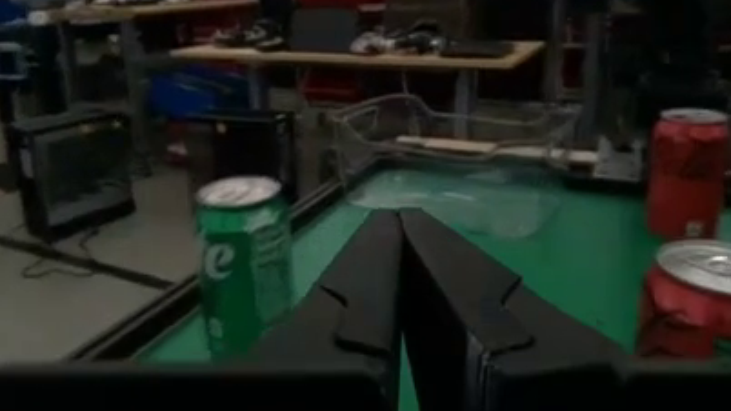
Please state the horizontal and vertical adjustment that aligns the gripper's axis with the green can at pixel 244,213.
7 cm to the left and 12 cm down

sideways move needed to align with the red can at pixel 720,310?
15 cm to the right

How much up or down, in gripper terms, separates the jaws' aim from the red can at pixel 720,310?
10 cm down

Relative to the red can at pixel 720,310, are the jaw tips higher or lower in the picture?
higher

